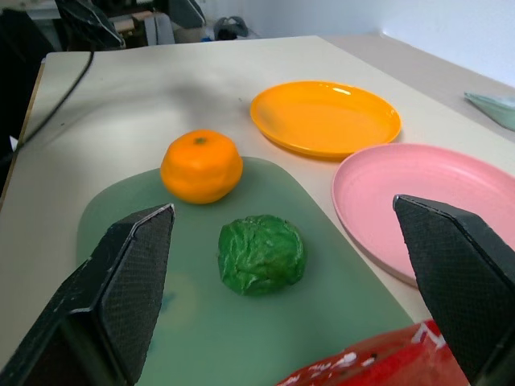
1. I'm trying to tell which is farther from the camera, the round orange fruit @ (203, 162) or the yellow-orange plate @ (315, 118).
The yellow-orange plate, by depth.
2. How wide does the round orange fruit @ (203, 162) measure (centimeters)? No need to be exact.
Looks like 7 centimeters.
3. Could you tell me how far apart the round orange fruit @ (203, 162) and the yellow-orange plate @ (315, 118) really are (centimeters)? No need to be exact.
About 23 centimeters.
